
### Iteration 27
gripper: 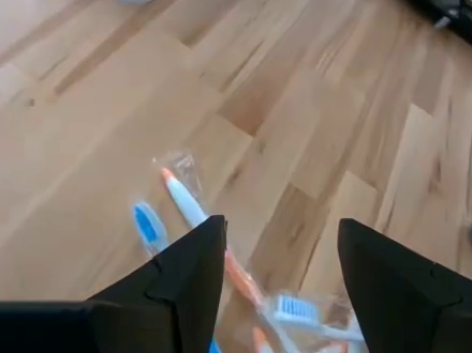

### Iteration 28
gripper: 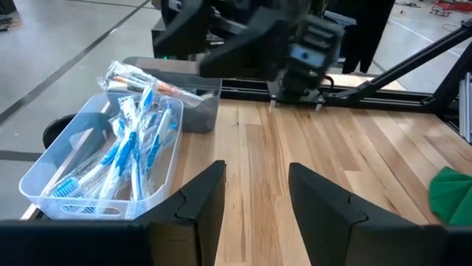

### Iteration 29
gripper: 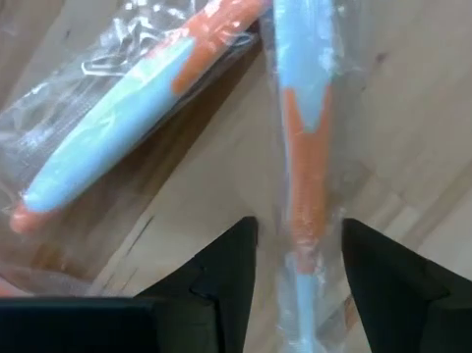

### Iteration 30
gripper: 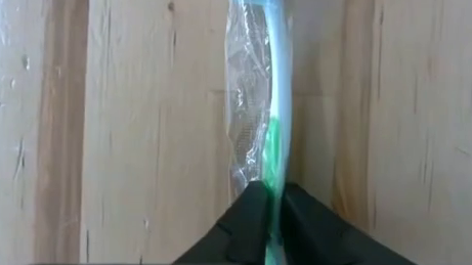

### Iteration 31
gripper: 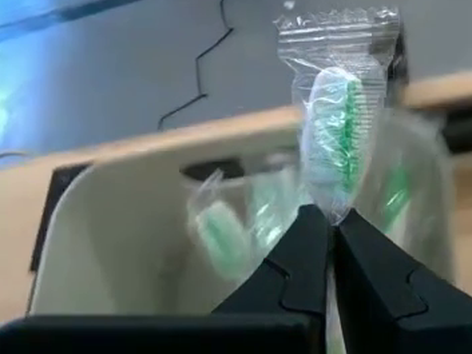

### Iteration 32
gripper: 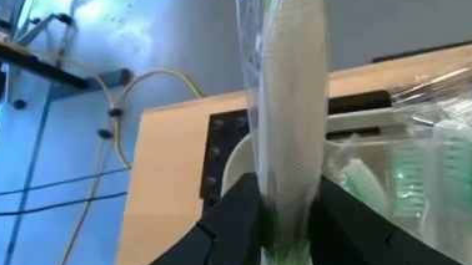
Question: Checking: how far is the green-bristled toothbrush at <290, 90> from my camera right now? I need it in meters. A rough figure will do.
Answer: roughly 0.08 meters

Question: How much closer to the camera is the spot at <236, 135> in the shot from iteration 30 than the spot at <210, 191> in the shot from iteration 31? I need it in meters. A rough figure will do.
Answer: 0.06 meters

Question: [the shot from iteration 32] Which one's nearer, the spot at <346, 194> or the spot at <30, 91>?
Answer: the spot at <346, 194>

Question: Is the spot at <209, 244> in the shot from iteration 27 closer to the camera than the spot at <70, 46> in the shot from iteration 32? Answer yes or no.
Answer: yes

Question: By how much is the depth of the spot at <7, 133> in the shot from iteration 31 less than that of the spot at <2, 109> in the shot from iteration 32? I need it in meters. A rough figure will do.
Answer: 1.14 meters

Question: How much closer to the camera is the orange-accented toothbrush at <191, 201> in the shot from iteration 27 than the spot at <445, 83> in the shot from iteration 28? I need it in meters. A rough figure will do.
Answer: 0.30 meters

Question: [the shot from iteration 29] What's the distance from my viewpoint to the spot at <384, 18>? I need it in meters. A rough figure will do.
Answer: roughly 0.08 meters

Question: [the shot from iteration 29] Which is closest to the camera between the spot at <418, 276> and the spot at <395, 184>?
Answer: the spot at <418, 276>

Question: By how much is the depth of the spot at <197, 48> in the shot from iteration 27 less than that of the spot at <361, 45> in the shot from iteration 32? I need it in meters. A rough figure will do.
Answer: 0.91 meters

